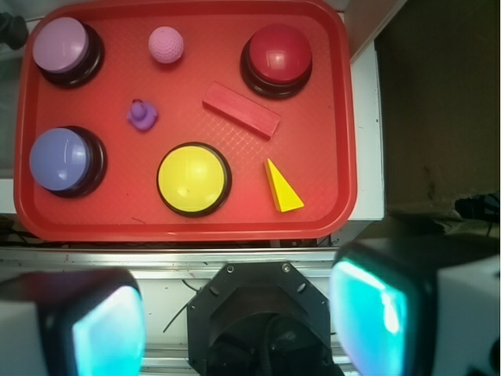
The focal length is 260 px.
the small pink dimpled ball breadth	3.9 centimetres
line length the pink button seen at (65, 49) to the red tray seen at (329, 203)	35.7 centimetres
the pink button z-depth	27.7 centimetres
